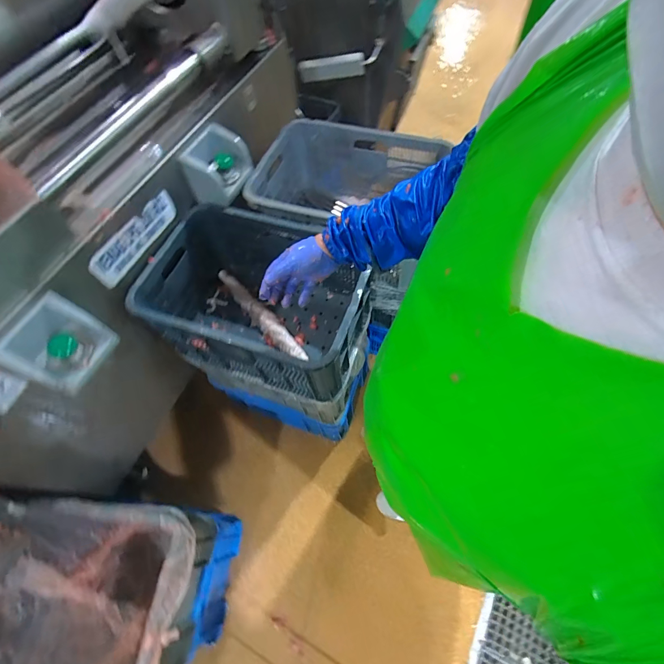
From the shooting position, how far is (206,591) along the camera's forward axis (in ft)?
3.287

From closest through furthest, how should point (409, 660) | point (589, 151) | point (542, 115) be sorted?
1. point (589, 151)
2. point (542, 115)
3. point (409, 660)

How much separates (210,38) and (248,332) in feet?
2.431

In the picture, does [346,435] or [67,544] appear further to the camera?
[346,435]

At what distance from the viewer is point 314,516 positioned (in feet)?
4.019

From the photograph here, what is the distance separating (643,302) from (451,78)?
284.1 cm

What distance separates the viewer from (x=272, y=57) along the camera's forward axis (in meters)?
1.021

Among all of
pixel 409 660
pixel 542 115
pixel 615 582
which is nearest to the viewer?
pixel 615 582

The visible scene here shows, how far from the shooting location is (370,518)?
1212mm

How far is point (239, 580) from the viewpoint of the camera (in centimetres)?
115.2

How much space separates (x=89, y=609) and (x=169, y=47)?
5.302 feet

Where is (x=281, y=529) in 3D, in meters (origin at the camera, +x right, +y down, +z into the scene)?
(-0.175, 0.688, 1.226)

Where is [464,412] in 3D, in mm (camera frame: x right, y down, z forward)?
(91, 56, 242)

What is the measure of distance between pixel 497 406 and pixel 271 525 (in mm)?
1245

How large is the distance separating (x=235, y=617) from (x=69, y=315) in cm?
103.6

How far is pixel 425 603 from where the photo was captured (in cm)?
109.7

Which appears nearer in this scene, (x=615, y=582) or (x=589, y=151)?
(x=615, y=582)

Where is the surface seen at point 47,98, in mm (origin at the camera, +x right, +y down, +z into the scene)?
(-804, -659, 993)

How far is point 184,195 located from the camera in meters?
0.903

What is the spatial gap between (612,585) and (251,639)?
1.290 m

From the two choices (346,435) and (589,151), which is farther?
(346,435)

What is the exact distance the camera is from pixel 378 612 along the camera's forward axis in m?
1.093

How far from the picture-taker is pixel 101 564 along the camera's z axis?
973 millimetres
